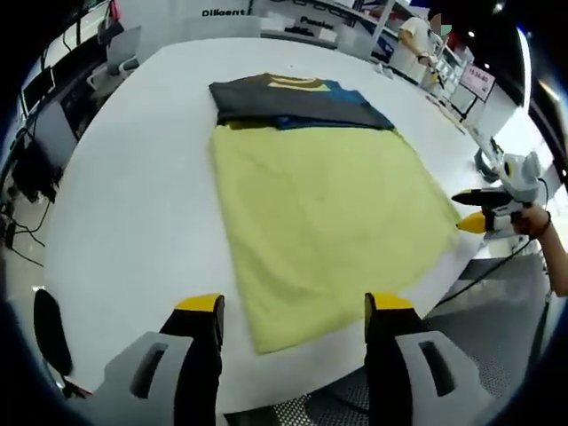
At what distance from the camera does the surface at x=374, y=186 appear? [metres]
Approximately 0.219 metres.
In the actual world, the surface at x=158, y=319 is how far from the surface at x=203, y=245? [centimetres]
Approximately 7.5 centimetres.
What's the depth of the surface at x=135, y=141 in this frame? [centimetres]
Approximately 17.7 centimetres.
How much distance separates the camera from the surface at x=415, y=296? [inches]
Approximately 6.3 inches.
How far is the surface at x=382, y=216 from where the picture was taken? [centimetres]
Approximately 19.9 centimetres.
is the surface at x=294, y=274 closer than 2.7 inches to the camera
No.
